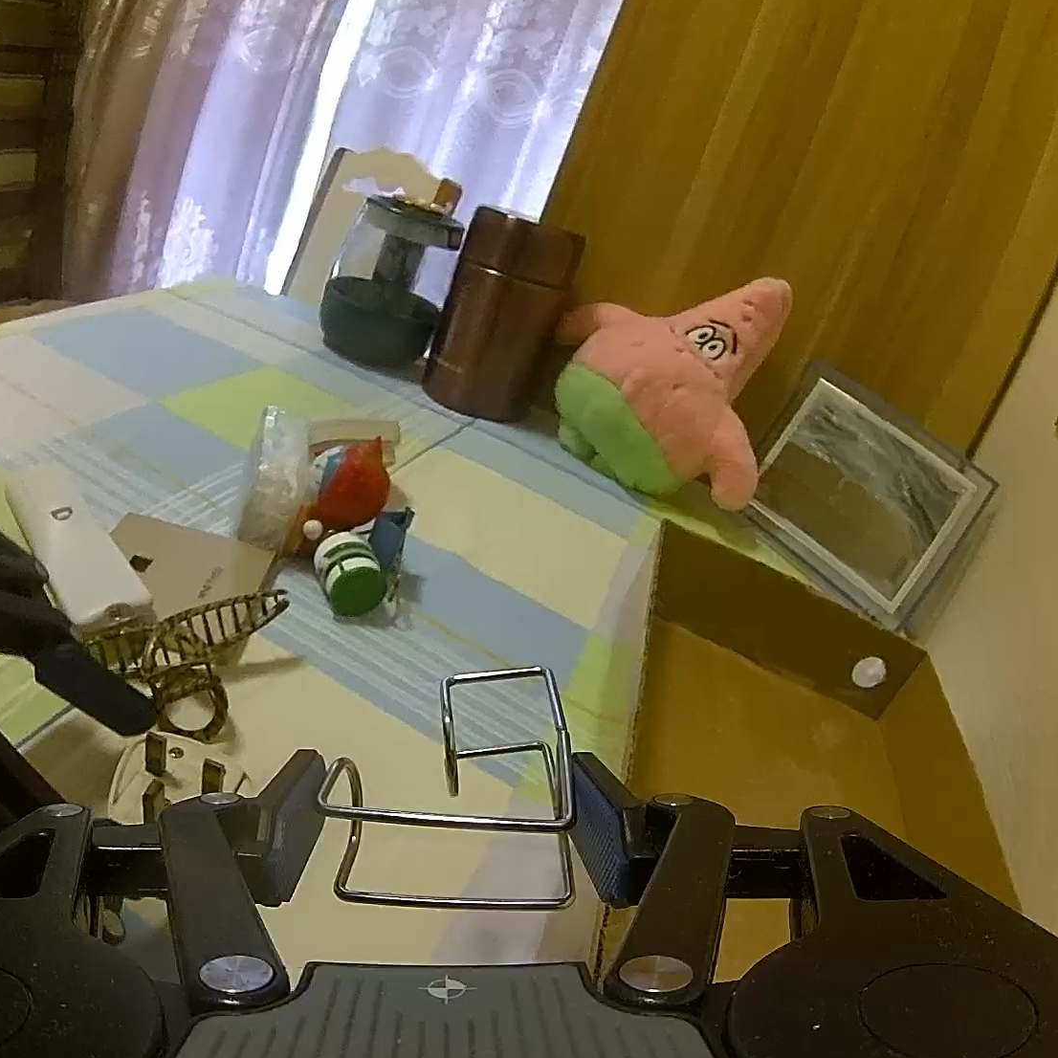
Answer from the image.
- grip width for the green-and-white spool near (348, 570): 3.1 cm
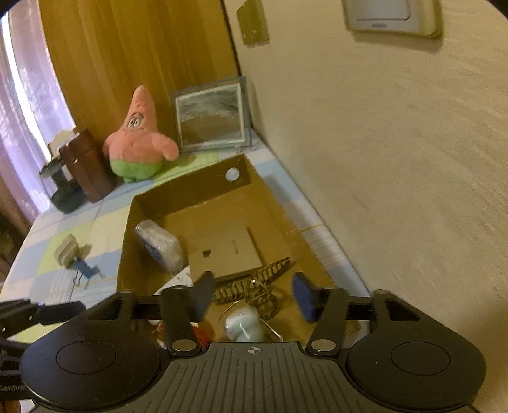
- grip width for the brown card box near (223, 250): 8.8 cm
